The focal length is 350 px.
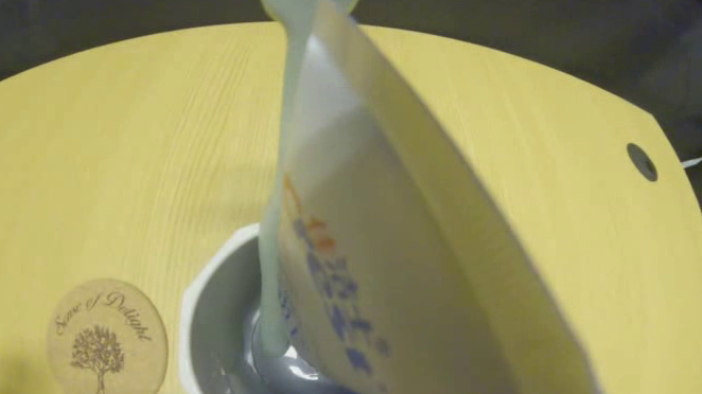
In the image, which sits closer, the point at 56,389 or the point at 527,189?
the point at 56,389

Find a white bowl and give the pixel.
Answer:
(424, 307)

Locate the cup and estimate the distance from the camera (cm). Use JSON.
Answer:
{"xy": [217, 380], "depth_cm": 7.9}

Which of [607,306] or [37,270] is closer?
[37,270]

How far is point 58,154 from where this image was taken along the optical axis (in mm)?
210

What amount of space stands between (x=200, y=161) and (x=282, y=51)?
0.153 metres

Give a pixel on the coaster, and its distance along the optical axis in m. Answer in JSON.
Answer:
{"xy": [107, 346], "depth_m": 0.138}

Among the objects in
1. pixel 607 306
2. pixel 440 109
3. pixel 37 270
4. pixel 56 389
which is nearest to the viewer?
pixel 56 389

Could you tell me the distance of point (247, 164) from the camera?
0.699 ft

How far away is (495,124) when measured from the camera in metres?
0.257

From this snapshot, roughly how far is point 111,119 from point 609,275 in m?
0.420

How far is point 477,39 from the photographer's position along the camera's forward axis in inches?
14.99

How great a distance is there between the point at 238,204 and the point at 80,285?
4.68 inches

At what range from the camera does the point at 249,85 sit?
256 millimetres

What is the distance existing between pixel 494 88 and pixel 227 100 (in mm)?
232

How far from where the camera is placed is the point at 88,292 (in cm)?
15.3

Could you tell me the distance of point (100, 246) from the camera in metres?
0.172

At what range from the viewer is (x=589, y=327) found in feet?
0.572

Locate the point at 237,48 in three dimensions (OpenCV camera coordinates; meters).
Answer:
(-0.102, -0.171, 0.289)

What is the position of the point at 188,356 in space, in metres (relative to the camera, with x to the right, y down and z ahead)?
(-0.040, 0.042, 0.067)
